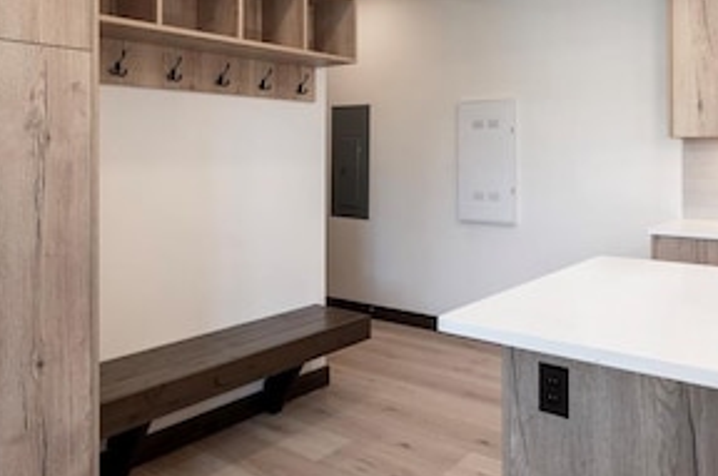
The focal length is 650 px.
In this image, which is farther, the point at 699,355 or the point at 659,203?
the point at 659,203

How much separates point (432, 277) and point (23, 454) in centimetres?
346

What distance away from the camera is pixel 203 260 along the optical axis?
3.03m

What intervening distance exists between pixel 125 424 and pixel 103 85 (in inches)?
50.1

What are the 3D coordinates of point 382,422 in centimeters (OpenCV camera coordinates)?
(11, 87, 331)

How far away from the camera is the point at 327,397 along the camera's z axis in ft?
11.9

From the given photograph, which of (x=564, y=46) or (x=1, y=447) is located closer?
(x=1, y=447)

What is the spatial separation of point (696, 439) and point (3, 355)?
1.70 m

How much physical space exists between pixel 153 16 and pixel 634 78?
284 centimetres

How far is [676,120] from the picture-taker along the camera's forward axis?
3.46 metres

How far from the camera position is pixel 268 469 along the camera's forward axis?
9.28ft

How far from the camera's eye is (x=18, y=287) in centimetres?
178

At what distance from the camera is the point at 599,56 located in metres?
3.96

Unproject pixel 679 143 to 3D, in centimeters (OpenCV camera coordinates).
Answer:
(185, -57, 376)

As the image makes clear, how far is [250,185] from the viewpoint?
10.6 ft

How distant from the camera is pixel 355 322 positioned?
3.37m

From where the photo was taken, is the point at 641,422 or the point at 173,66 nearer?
the point at 641,422

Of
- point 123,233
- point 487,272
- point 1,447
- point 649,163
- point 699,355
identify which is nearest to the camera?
point 699,355

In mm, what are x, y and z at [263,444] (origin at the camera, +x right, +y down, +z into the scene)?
(-437, 903, 3061)

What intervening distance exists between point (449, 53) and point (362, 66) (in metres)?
0.84

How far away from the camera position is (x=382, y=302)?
208 inches

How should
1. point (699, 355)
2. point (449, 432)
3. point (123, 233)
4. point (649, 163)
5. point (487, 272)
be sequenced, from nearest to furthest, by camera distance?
1. point (699, 355)
2. point (123, 233)
3. point (449, 432)
4. point (649, 163)
5. point (487, 272)

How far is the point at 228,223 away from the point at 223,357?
688mm
